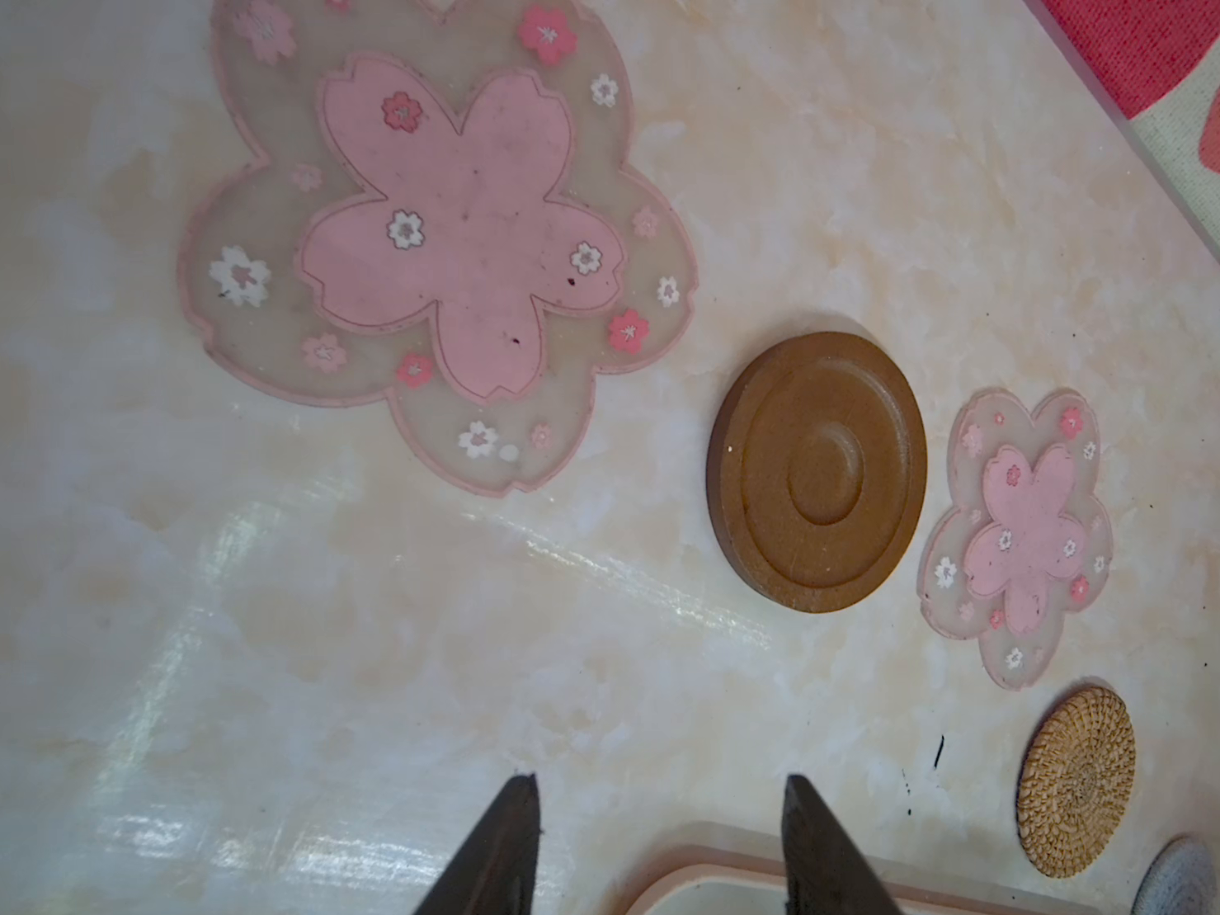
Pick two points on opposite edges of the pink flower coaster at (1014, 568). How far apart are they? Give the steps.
Physical size ≈ 14.7 cm
Edges: (990, 675), (1056, 393)
Apparent size = √((1056 − 990)² + (675 − 393)²) = 290 px
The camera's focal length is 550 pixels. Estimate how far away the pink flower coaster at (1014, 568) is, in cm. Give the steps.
Distance = focal length × physical size / apparent size = 550 × 14.7 / 290 = 27.9 cm
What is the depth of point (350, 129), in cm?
16.3
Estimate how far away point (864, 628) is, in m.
0.26
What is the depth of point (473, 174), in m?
0.18
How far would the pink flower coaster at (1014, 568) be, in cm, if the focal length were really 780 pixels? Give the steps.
Distance = focal length × physical size / apparent size = 780 × 14.7 / 290 = 39.5 cm
